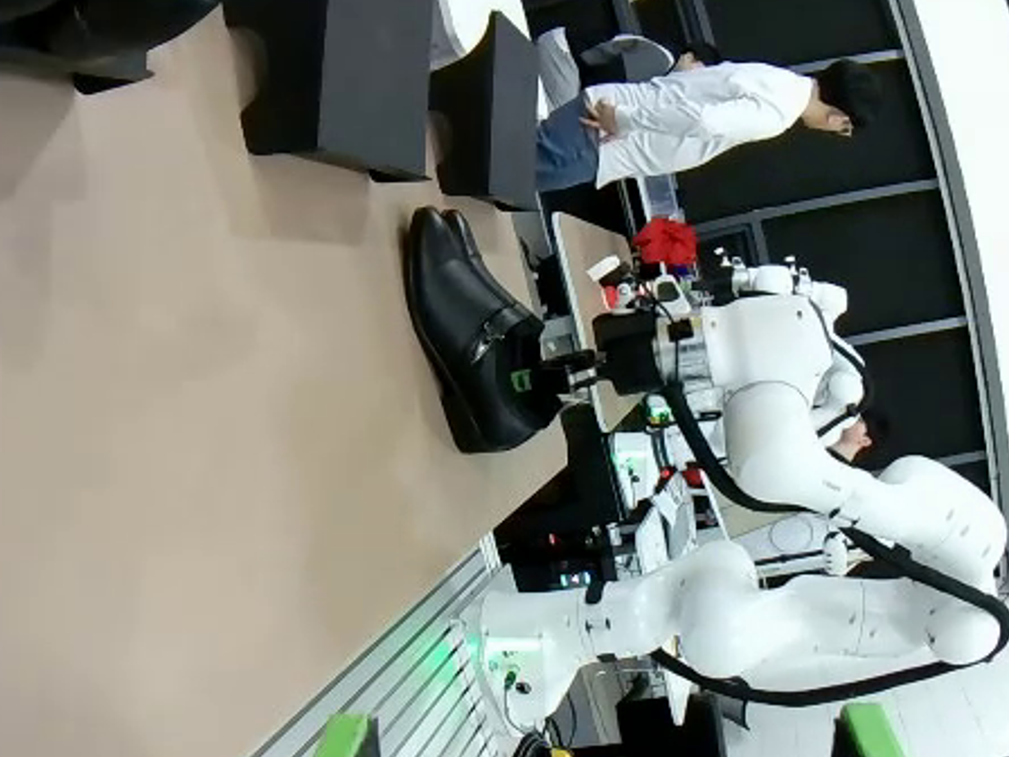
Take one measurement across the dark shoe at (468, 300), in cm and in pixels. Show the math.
Real size ≈ 26.2 cm
Endpoints: (436, 211), (519, 442)
Apparent size = √((519 − 436)² + (442 − 211)²) = 245 px
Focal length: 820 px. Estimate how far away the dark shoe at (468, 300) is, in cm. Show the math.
Distance from the camera = focal length × real size ÷ apparent size = 820 × 26.2 ÷ 245 = 87.7 cm
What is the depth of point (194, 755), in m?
0.402
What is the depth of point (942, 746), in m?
3.363
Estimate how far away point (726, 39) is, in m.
3.930
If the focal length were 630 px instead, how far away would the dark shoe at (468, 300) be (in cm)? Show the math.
Distance from the camera = focal length × real size ÷ apparent size = 630 × 26.2 ÷ 245 = 67.4 cm
